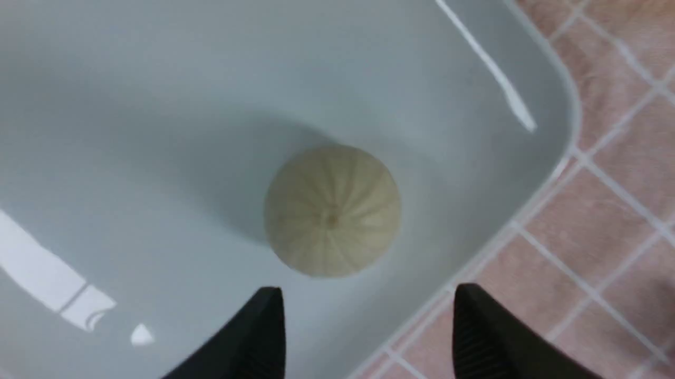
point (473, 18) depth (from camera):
0.20 meters
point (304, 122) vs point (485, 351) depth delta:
0.11 meters
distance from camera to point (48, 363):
0.22 meters
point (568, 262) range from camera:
0.23 meters
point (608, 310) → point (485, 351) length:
0.17 meters
